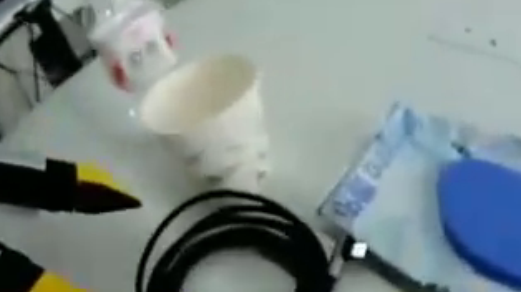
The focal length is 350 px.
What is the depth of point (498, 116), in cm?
23.2
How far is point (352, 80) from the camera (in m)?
0.297
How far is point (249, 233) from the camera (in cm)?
19.8
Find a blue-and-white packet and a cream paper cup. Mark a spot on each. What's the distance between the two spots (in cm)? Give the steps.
Blue-and-white packet: at (412, 239), depth: about 17.2 cm
Cream paper cup: at (224, 146), depth: about 18.4 cm
Gap across the image: about 10.9 cm
Depth gap = 18.4 - 17.2 = 1.2 cm
Distance = sqrt(gap across the image^2 + depth gap^2) = sqrt(10.9^2 + 1.2^2) = 11.0 cm
